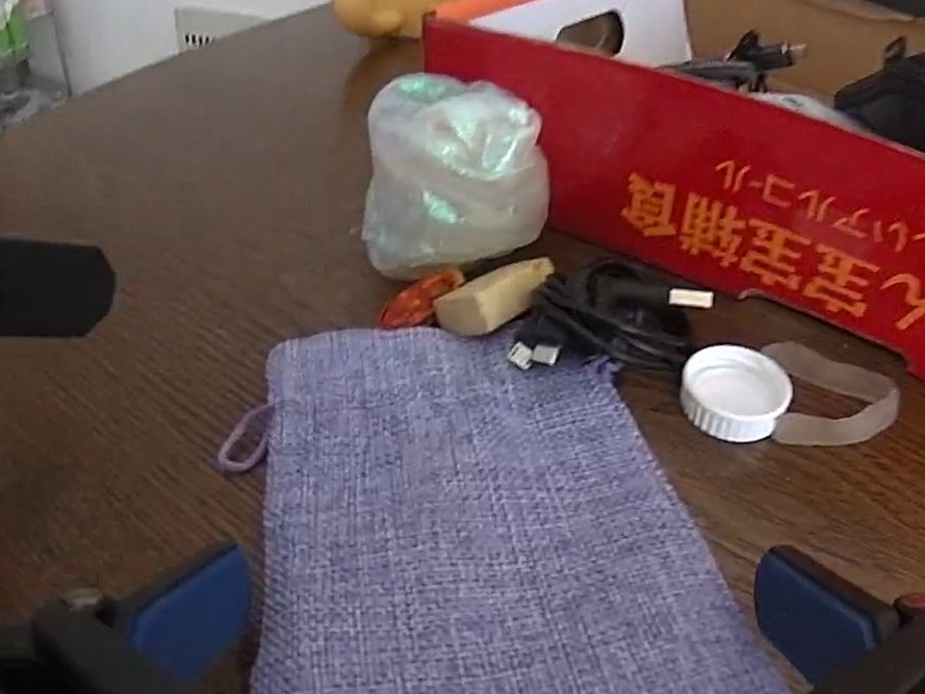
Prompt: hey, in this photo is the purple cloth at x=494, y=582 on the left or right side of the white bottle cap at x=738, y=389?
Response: left

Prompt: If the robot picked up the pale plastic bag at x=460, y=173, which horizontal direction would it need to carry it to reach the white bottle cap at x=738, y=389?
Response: right

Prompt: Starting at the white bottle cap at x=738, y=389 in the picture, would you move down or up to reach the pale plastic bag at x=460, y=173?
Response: up

